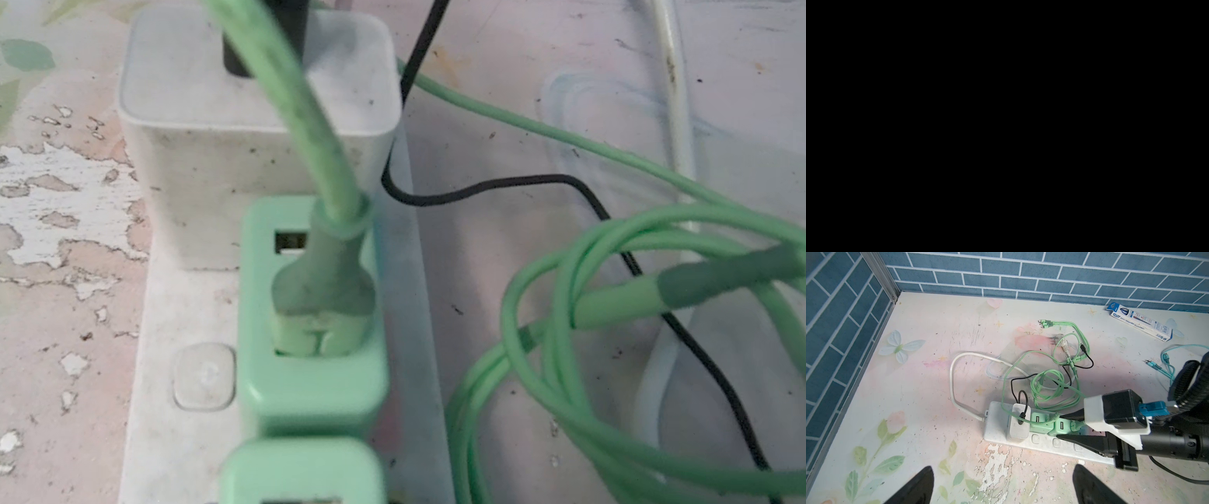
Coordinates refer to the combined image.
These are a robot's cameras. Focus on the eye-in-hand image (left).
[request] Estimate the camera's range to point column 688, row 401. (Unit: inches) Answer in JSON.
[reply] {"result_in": 7.4}
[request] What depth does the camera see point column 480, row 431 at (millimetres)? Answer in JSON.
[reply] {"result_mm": 167}
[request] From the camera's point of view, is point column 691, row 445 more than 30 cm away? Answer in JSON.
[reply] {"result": false}
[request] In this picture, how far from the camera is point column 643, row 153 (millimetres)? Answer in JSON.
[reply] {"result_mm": 233}
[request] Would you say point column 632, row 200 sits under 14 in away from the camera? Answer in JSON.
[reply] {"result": true}
